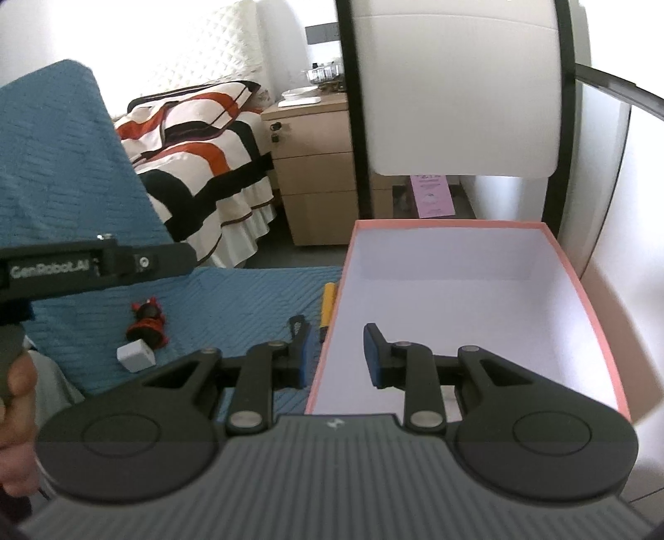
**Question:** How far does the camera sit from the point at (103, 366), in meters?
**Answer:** About 0.376 m

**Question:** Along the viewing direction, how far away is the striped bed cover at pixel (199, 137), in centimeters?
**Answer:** About 86.3 cm

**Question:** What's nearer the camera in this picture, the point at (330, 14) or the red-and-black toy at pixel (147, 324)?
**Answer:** The red-and-black toy at pixel (147, 324)

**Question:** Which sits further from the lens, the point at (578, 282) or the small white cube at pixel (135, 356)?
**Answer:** The small white cube at pixel (135, 356)

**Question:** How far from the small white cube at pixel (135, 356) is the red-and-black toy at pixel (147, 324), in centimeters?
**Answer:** About 6.0 cm

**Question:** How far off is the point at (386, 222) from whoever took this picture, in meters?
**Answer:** About 0.456 m

